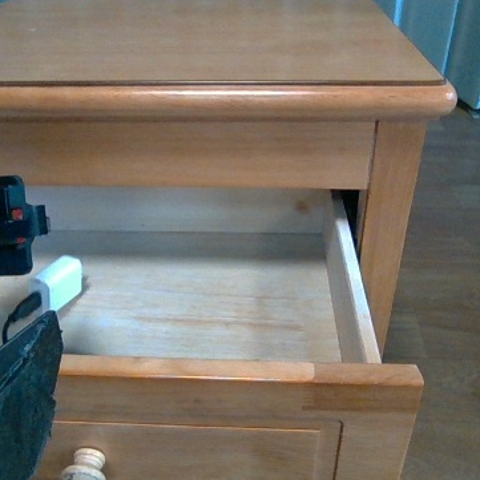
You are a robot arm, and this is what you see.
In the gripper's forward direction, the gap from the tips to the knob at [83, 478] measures 10.1cm.
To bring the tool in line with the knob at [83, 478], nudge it left.
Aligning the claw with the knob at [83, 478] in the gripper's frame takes 8.9cm to the left and 20.8cm down.
